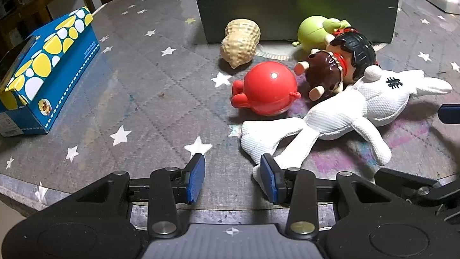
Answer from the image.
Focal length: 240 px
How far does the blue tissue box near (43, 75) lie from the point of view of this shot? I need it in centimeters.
24.3 cm, roughly.
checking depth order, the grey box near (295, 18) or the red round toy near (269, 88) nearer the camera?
I'd say the red round toy.
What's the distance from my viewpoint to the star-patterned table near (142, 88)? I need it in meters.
0.288 m or so.
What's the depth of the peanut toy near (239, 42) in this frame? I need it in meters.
It's roughly 0.267 m from the lens.
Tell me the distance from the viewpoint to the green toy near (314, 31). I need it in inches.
9.9 in or so.
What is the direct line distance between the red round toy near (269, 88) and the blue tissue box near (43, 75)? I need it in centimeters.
~29.2 cm
